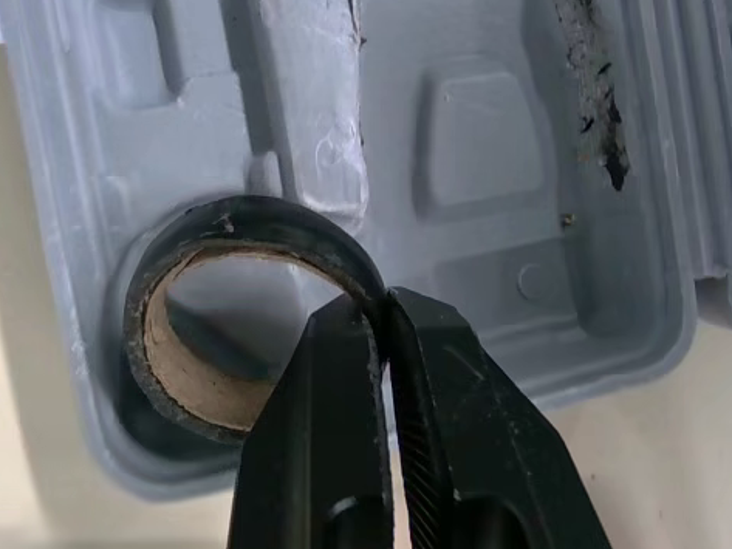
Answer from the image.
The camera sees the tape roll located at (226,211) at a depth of 0.10 m.
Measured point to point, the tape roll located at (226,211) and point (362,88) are 0.05 m apart.
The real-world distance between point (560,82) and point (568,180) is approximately 0.02 m.
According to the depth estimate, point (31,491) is 0.11 m from the camera.
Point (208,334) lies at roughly 0.10 m from the camera.
